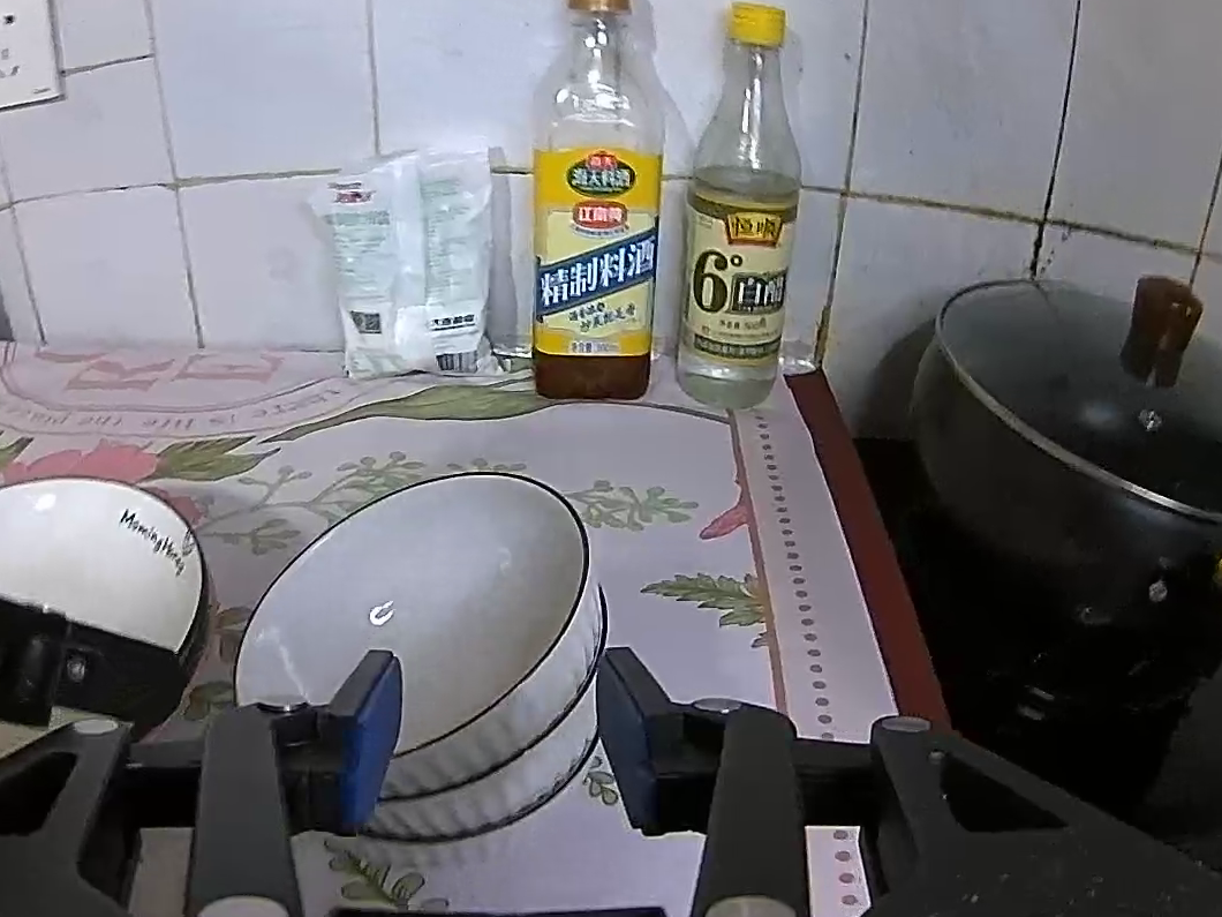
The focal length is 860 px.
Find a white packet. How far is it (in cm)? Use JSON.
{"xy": [408, 217], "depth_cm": 52.1}
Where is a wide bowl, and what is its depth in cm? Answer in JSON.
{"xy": [466, 576], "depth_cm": 29.1}
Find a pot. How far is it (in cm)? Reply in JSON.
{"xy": [1100, 445], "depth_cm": 31.1}
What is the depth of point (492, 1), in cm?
46.2
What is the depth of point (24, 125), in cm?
52.9
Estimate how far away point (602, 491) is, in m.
0.465
